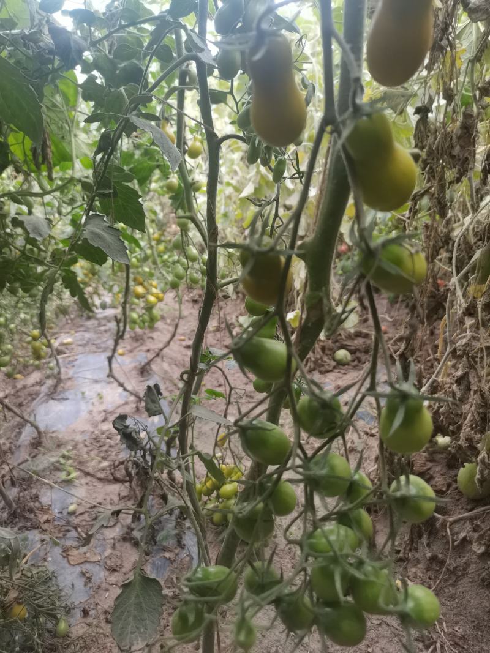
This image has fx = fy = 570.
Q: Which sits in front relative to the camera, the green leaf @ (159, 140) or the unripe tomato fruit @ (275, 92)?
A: Looks like the unripe tomato fruit.
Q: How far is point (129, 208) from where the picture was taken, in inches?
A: Around 22.2 in.
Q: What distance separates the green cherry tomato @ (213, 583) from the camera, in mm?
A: Its depth is about 288 mm.
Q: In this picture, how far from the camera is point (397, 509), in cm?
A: 27.2 cm from the camera.
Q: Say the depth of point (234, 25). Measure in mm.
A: It's roughly 385 mm from the lens.
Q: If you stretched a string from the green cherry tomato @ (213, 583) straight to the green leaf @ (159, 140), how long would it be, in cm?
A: Around 30.6 cm, point to point.
